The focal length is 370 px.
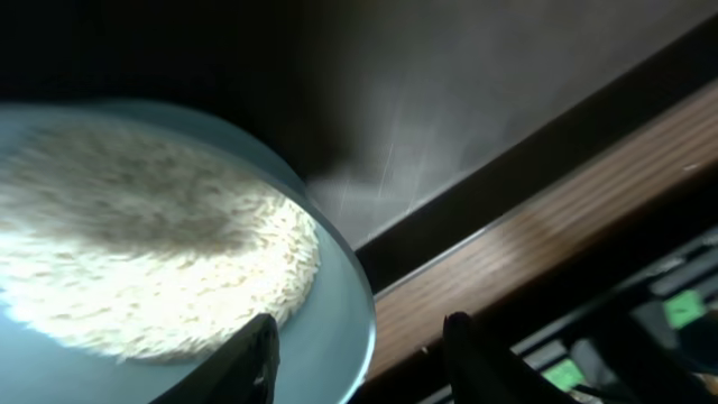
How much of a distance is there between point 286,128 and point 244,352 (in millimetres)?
65

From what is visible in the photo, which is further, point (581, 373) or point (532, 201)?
point (581, 373)

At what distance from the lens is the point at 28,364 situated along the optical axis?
4.40 inches

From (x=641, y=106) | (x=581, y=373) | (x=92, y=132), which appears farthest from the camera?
(x=581, y=373)

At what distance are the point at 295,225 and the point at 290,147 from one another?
0.025 meters

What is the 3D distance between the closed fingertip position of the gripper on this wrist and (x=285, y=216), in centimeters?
4.4

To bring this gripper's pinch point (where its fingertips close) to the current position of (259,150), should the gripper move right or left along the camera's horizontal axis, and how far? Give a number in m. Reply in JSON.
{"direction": "left", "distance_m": 0.026}

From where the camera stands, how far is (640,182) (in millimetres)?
150

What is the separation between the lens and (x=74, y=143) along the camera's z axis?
0.322 ft

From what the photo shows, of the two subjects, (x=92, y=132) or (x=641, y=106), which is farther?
(x=641, y=106)

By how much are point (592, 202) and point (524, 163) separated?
4.8cm

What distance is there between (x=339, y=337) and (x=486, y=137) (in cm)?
8.2

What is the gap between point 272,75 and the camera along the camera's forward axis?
0.102 metres

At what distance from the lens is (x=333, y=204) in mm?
127

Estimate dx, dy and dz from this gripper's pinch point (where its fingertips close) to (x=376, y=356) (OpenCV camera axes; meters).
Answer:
(0.008, 0.040, 0.078)

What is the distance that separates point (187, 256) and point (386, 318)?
8.7 centimetres

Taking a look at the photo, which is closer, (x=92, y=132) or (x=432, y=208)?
(x=92, y=132)

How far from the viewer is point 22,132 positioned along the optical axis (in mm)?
92

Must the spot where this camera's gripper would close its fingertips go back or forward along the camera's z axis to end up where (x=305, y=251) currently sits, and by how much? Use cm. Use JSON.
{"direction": "forward", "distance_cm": 3.1}

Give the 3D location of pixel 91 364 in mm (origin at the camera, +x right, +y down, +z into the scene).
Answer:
(-92, 55, 123)

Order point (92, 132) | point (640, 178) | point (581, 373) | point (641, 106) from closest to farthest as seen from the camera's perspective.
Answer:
point (92, 132), point (641, 106), point (640, 178), point (581, 373)

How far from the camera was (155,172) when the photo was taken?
0.106 m

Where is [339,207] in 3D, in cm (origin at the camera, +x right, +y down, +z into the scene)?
(-0.8, 0.2, 12.7)

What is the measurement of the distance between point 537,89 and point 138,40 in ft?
0.386

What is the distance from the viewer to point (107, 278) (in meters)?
0.119

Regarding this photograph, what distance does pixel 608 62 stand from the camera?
11.9 cm

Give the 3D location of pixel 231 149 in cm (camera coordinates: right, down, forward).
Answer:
(-2.5, -1.0, 7.1)
